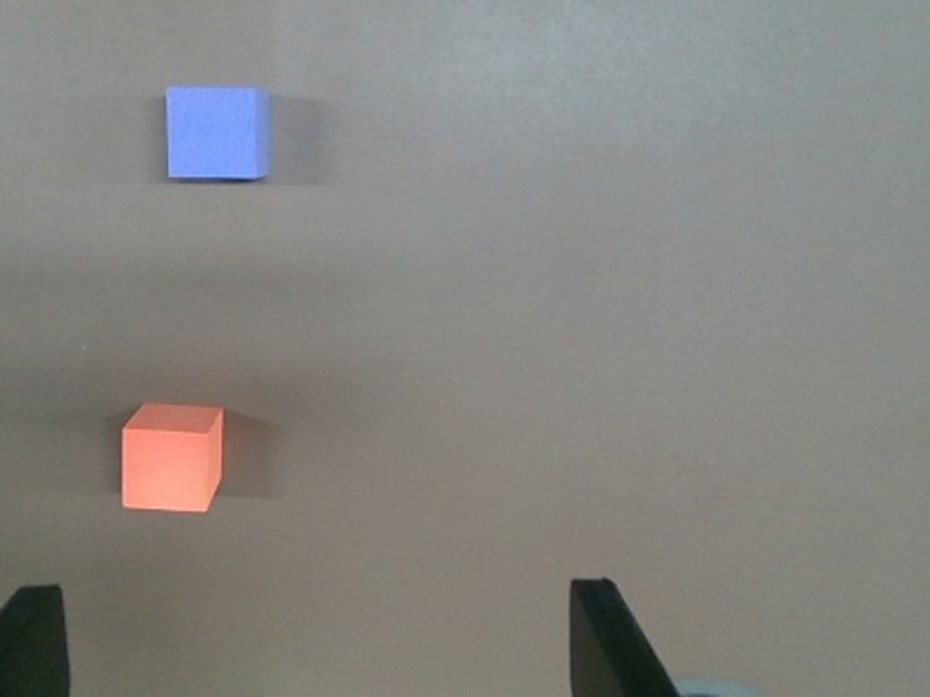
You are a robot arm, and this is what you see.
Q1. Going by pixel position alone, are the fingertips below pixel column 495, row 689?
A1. no

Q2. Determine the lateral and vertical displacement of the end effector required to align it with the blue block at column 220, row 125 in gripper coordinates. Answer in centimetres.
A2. left: 8.8 centimetres, up: 11.8 centimetres

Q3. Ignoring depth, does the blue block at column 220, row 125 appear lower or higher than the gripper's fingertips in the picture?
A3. higher

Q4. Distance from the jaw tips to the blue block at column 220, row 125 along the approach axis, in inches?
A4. 16.7 inches

